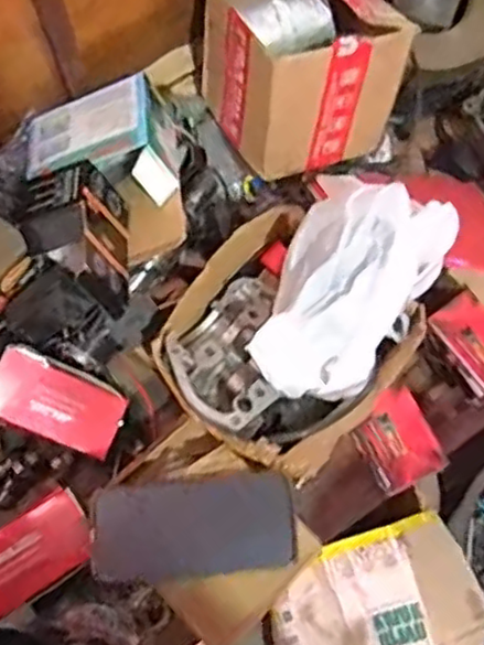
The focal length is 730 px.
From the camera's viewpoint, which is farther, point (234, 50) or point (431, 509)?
point (431, 509)

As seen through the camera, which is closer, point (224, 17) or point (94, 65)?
point (224, 17)

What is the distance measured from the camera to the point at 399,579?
3.993 ft

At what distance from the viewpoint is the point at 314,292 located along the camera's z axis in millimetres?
617

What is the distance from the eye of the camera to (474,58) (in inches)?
32.09

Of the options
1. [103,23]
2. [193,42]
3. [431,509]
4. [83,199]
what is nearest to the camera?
[83,199]

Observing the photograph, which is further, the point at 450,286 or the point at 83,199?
the point at 450,286

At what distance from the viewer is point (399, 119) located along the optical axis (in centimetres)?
88.0

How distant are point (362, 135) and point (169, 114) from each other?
0.219 meters

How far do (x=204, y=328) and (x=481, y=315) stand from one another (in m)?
0.282

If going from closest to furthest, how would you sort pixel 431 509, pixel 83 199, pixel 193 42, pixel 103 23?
1. pixel 83 199
2. pixel 103 23
3. pixel 193 42
4. pixel 431 509

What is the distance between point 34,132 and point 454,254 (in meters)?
0.492

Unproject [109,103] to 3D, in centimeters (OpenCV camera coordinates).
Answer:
(-13.7, -22.7, 76.6)

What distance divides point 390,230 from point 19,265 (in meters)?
0.374

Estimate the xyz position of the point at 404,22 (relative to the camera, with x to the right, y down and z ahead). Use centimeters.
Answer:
(15.9, -29.4, 72.1)

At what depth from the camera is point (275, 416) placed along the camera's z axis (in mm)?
689

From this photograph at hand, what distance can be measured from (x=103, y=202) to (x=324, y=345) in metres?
0.270

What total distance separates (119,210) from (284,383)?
264mm

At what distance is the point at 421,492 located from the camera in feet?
4.519

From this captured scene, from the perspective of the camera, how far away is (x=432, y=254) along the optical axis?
0.594 metres

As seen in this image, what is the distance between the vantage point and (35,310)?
0.723m

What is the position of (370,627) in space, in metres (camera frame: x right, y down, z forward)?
(0.219, 0.519, 1.228)

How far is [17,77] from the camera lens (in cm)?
75.8
